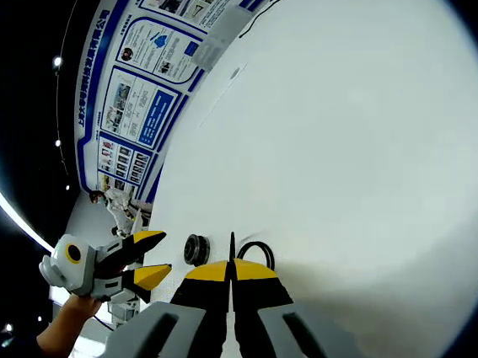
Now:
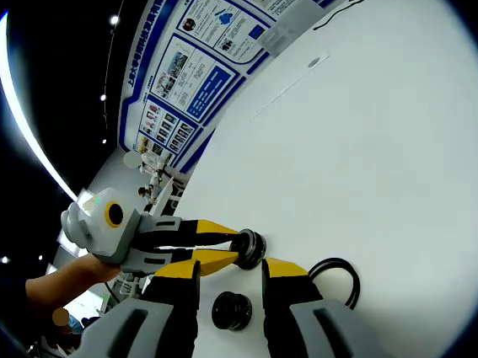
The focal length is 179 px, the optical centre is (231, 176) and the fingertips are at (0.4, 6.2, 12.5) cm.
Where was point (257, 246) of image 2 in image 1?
[201, 247]
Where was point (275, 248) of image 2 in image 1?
[216, 246]
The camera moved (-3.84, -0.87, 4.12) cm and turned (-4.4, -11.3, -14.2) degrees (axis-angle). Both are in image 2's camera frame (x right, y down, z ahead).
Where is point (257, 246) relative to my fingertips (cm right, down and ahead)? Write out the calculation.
In image 1: (201, 247)
Lens distortion: too large to triangulate
Depth ≈ 16.7 cm
Right of the camera ≈ 2.7 cm
Down from the camera ≈ 7.0 cm
Offset = (right, down, depth) - fingertips = (2.7, 7.0, 16.7) - (0.4, 6.2, 12.5) = (2.3, 0.8, 4.2) cm
Would closing now pinch that exact spot? no
